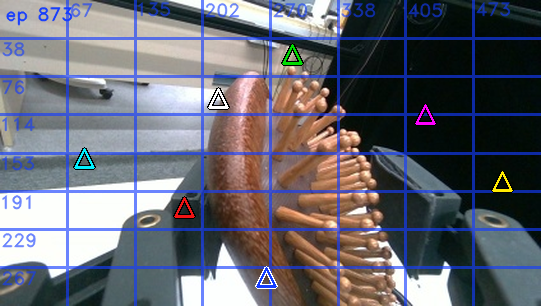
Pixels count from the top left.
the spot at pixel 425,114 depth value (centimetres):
127.2
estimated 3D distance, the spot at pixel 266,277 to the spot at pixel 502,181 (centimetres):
130.4
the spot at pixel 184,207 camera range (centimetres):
7.6
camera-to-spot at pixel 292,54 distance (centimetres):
146.4
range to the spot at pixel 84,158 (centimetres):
116.0
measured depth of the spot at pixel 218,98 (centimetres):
208.0
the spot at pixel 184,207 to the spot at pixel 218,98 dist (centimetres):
207.8
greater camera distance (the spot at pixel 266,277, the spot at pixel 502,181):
spot at pixel 502,181
